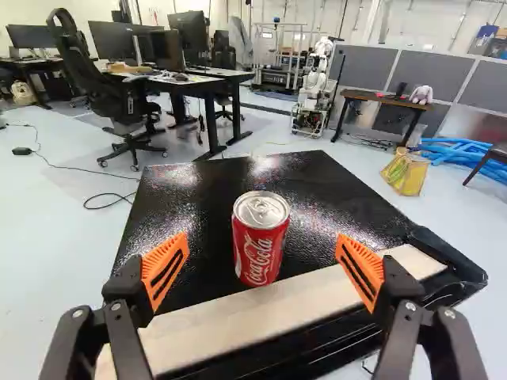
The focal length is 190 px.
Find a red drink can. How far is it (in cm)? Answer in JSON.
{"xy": [260, 245], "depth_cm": 18.3}
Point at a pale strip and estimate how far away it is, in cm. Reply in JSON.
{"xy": [238, 317], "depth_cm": 19.9}
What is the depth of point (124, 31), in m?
1.95
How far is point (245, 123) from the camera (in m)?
3.26
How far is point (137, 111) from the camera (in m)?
1.65
